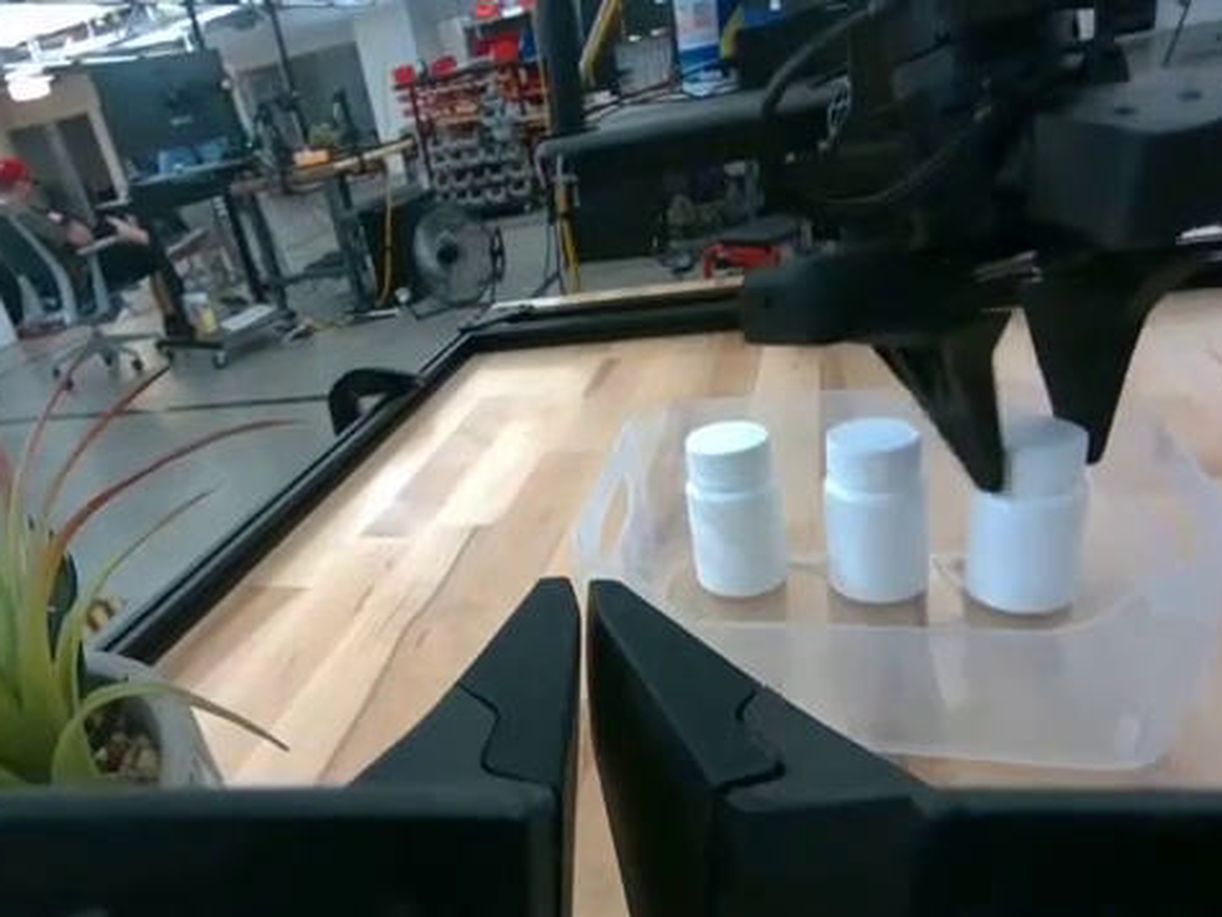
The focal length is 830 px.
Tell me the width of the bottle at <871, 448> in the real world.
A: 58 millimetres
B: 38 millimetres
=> B
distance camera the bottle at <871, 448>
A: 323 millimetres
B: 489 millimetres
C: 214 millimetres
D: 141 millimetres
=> A
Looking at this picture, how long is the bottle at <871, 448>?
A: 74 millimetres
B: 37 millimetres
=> A
